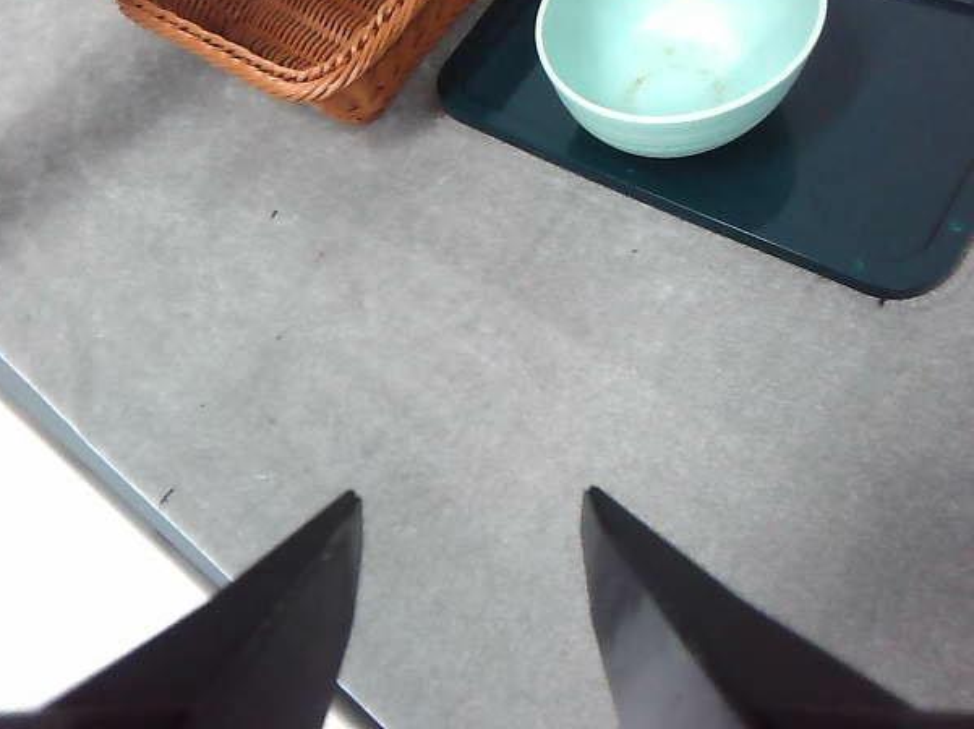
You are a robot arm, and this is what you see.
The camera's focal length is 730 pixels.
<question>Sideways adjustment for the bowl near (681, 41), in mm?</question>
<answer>My estimate is 108 mm right.</answer>
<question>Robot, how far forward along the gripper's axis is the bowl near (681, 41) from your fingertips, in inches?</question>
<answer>11.7 in ahead.</answer>
